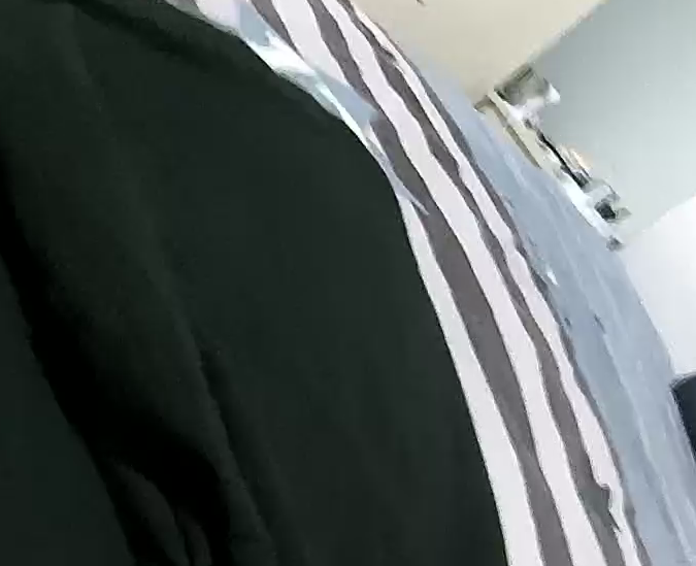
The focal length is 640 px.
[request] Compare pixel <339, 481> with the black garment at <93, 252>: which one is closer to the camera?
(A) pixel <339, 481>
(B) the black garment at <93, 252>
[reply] B
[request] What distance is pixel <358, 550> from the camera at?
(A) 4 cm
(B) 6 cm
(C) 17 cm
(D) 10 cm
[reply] C
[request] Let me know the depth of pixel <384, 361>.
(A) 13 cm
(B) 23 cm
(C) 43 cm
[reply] B
